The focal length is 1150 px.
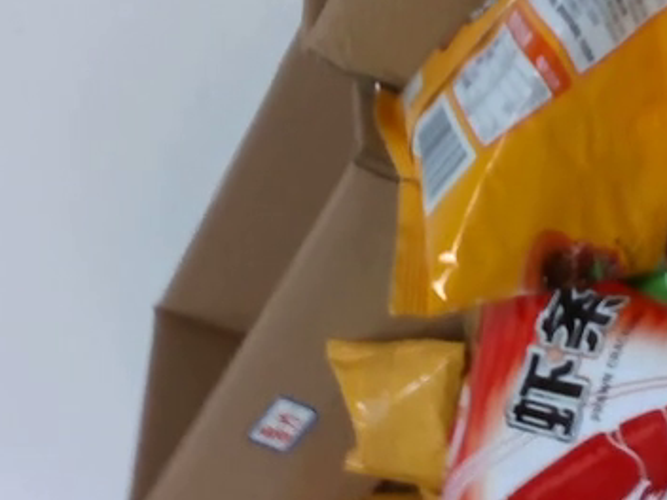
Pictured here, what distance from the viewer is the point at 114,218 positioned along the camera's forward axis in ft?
2.57

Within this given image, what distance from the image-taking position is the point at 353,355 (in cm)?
54.5

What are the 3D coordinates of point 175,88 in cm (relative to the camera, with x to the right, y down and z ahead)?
(-9.8, -10.0, 72.1)

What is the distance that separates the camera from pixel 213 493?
2.037 ft

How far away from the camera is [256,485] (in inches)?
24.43

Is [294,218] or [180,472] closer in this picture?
[180,472]

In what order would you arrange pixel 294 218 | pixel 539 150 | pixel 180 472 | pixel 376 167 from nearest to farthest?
pixel 539 150, pixel 376 167, pixel 180 472, pixel 294 218

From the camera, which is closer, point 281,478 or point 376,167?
point 376,167

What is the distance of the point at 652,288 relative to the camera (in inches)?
15.95

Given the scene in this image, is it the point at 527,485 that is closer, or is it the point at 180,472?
the point at 527,485

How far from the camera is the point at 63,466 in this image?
0.94 metres

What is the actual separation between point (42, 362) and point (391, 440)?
1.341 feet

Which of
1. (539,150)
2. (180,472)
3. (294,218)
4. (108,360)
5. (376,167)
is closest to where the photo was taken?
(539,150)

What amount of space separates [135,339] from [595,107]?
556 mm

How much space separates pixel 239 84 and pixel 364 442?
0.903 feet

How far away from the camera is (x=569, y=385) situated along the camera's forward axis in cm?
36.7

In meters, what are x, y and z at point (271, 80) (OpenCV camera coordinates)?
(-0.038, -0.104, 0.711)

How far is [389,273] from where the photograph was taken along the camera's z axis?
0.53m

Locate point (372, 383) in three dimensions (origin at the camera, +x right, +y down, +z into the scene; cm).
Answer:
(1.8, 6.3, 53.5)

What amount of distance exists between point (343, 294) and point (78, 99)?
0.898 ft

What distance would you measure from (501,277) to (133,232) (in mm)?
473

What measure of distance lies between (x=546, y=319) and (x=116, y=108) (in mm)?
418

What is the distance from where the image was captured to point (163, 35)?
0.70 m
